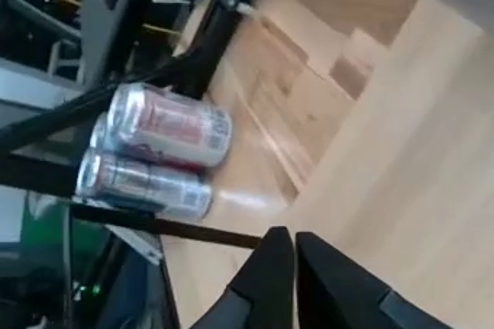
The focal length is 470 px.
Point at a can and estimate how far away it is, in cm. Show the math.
Location: (170, 129)
Edges: (109, 111), (228, 147)
Size in pixels = sqrt((228 - 109)**2 + (147 - 111)**2) = 124 px
True size ~ 12.7 cm
Distance = focal length * true size / size in pixels = 470 * 12.7 / 124 = 48.1 cm
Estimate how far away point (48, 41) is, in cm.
318.3
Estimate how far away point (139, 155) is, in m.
0.491
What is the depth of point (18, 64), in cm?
317.3
